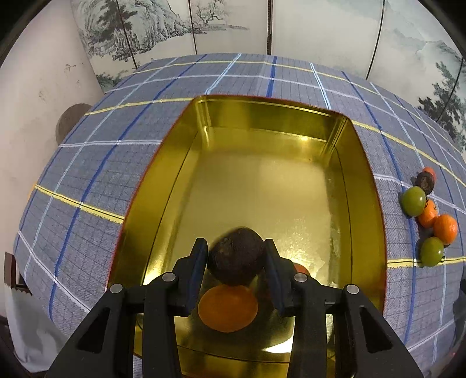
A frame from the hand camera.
The orange near (228, 308) and the gold tin near (367, 180) differ in depth, and the closer of them is the orange.
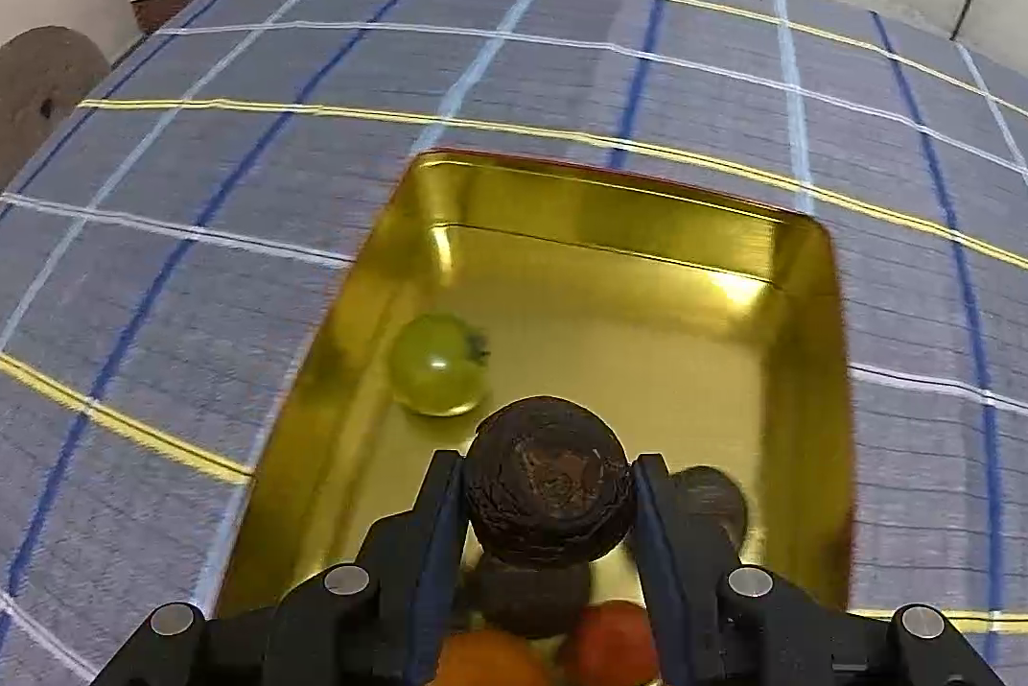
The green tomato near (435, 365) and the gold tin near (620, 214) differ in depth, and the closer of them is the green tomato.
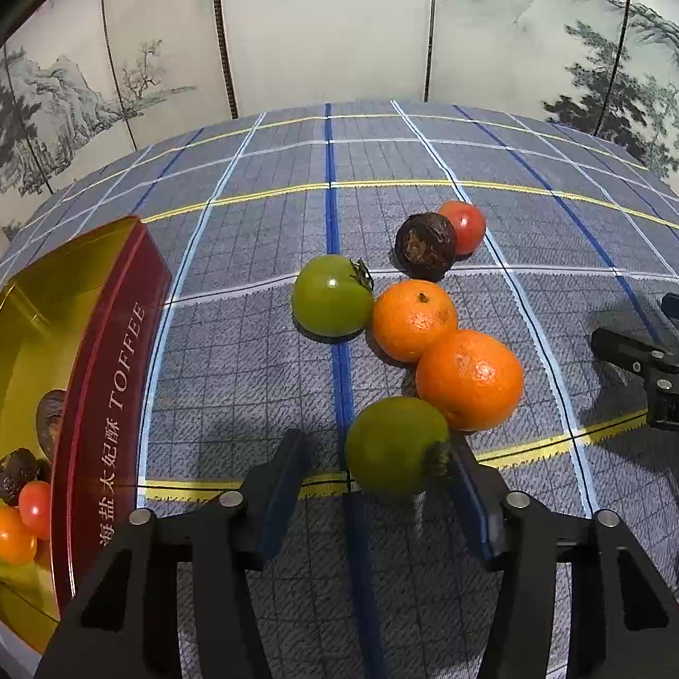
The green tomatoes near (331, 302) and the dark fruit near (425, 246) differ in depth, and the closer of them is the green tomatoes.
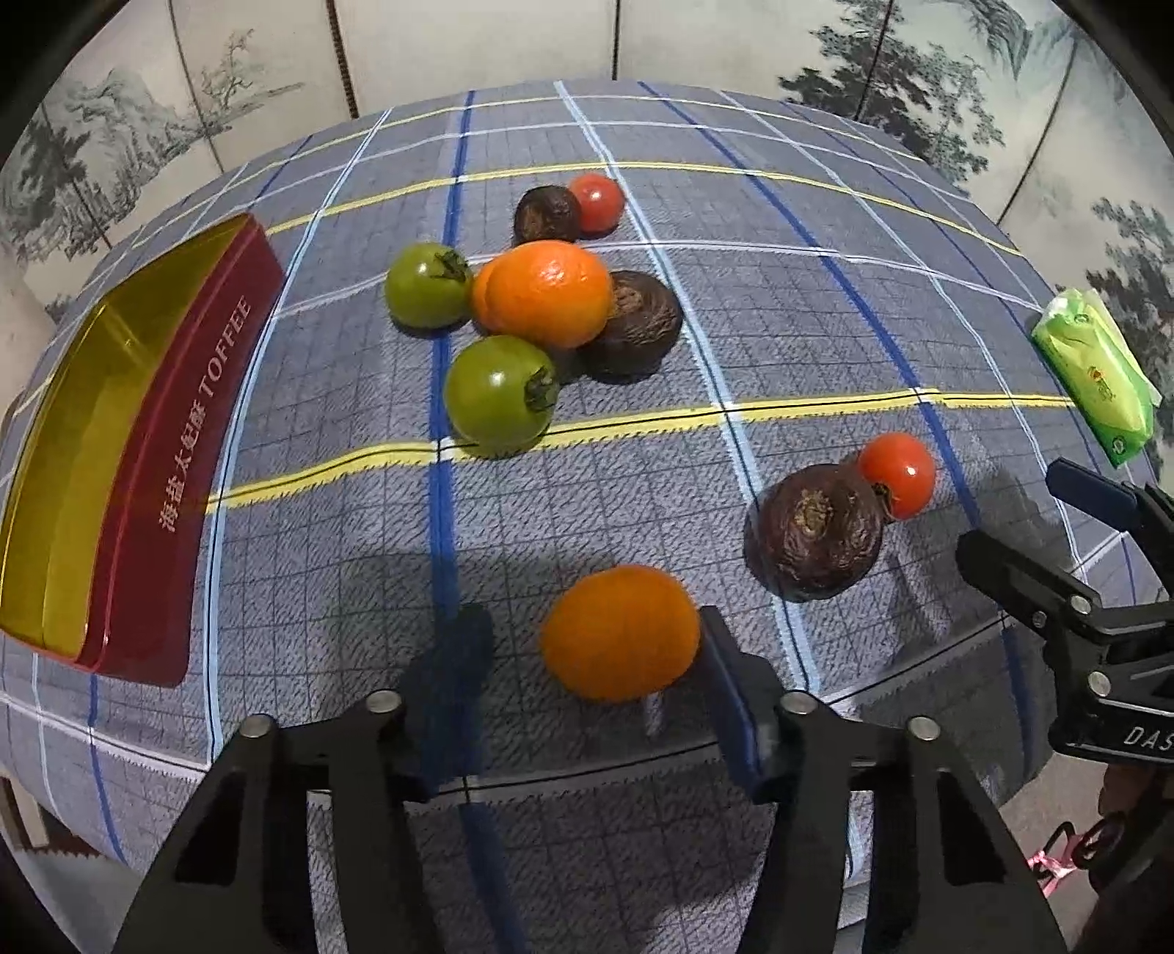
The small orange near (621, 632) and the dark brown fruit near (815, 533) differ in depth, and the closer of them is the small orange.
